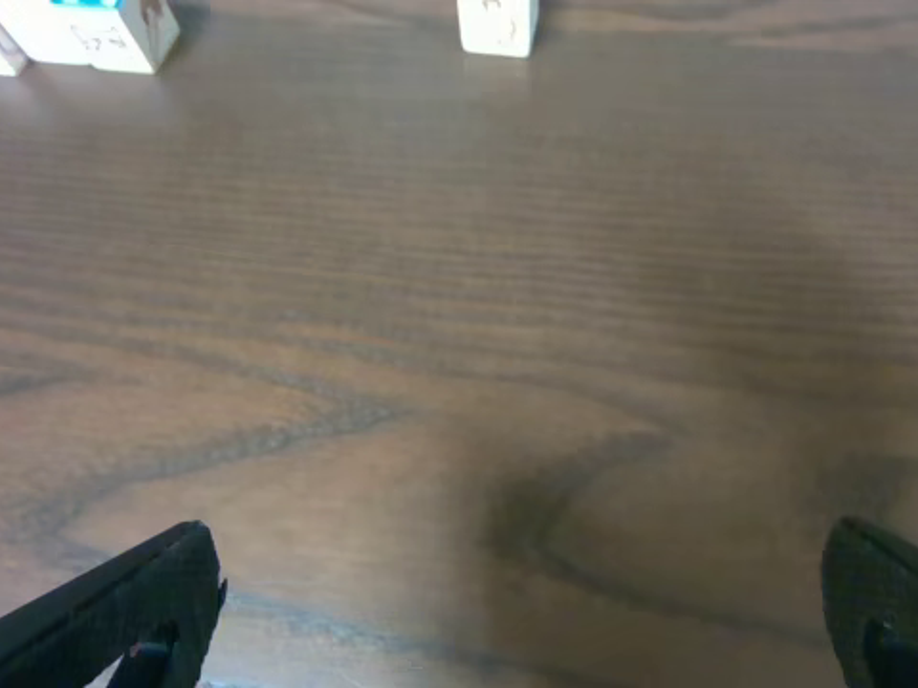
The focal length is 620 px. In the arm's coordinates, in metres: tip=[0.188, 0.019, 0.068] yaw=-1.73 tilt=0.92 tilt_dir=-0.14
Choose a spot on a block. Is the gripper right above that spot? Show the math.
Block: at (492, 41)
Spot straight below the gripper: (517, 614)
Gap right in the image: about -0.010 m
Gap up in the image: about 0.220 m
Image right, in the arm's axes = (cos(yaw), sin(yaw)) = (cos(-1.73), sin(-1.73)) = (-0.159, -0.987)
Image up, in the arm's axes = (-sin(yaw), cos(yaw)) = (0.987, -0.159)
Move = gap right * image right + gap up * image up = -0.010 * (-0.159, -0.987) + 0.220 * (0.987, -0.159) = (0.219, -0.025) m
New position = tip + move = (0.188, 0.019) + (0.219, -0.025) = (0.407, -0.006) m
Distance to move = sqrt(0.219^2 + (-0.025)^2) = 0.220 m
Lined up (within 0.02 m)? 0.220 >= 0.02, so no
